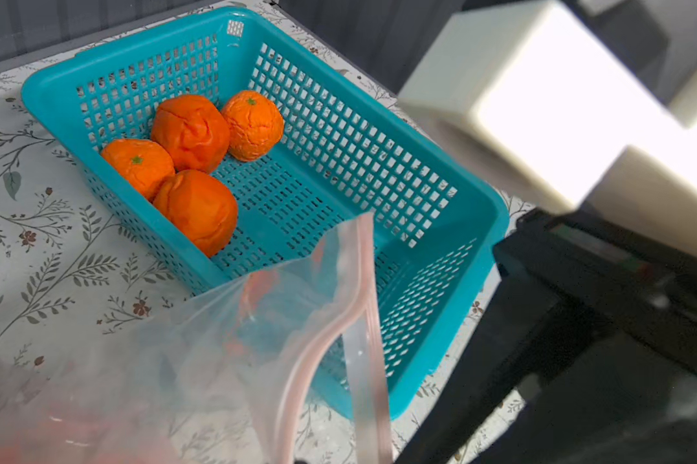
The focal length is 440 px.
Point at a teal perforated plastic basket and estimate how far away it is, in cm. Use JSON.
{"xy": [134, 44], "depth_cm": 39.0}
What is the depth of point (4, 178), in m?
0.400
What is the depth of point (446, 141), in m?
0.085
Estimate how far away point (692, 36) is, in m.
0.067
